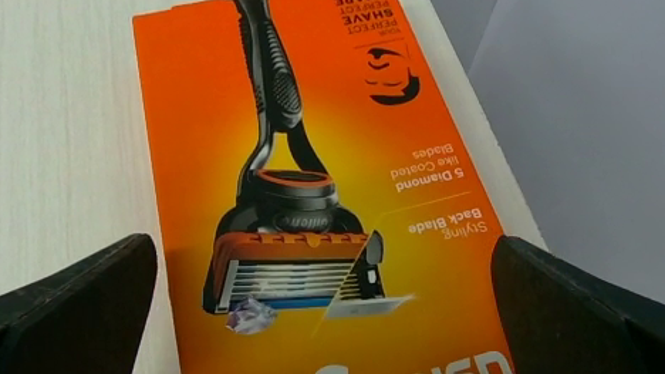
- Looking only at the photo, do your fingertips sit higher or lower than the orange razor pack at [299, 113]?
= Lower
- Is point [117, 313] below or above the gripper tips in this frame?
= Below
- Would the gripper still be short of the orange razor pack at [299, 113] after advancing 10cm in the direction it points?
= No
